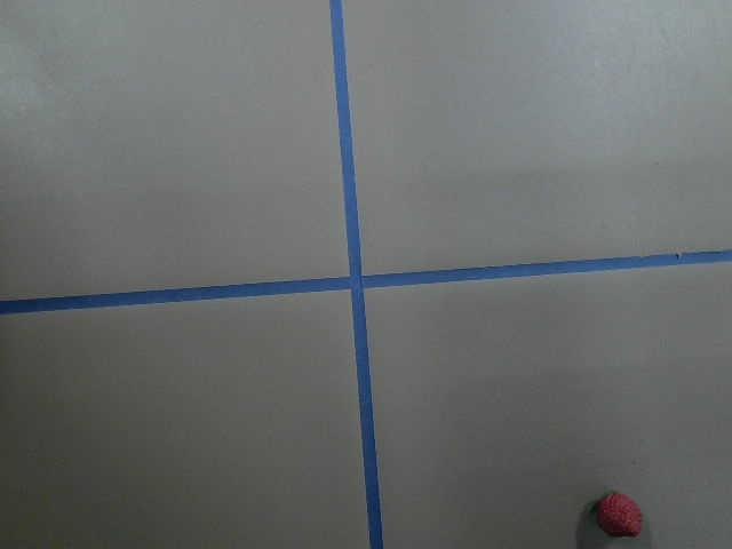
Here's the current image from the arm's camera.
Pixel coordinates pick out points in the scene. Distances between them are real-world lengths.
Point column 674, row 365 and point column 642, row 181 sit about 0.152 meters from each other.
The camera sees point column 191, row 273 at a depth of 0.416 meters.
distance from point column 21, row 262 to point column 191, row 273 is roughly 0.131 meters
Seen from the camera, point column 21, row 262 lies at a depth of 0.410 meters.
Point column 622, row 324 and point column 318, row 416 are 0.254 meters apart.
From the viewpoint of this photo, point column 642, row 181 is 0.441 meters away.
